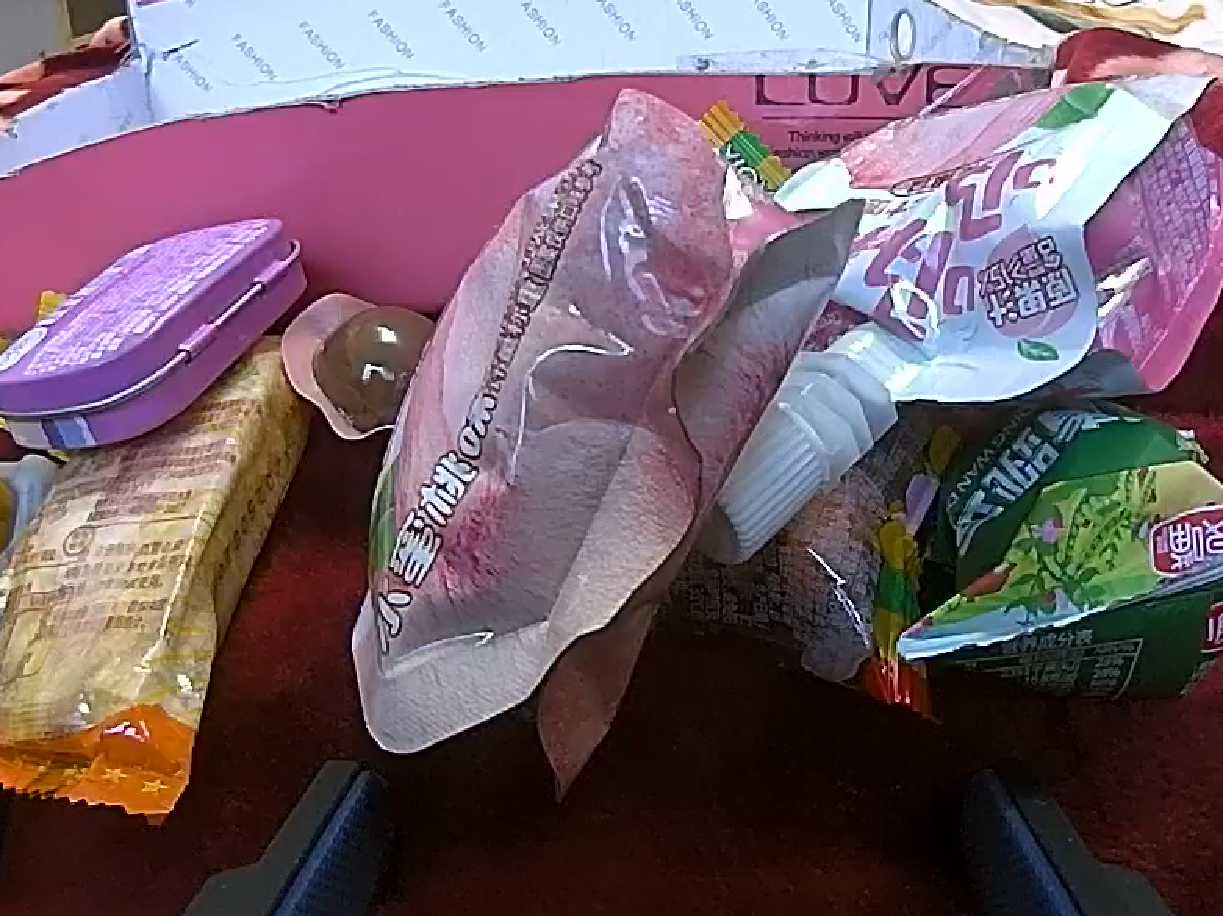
Tell me how long the pink pouch at column 623, row 332 is, end to end.
1: 6.7 centimetres
2: 3.6 centimetres
3: 12.5 centimetres
Answer: 1
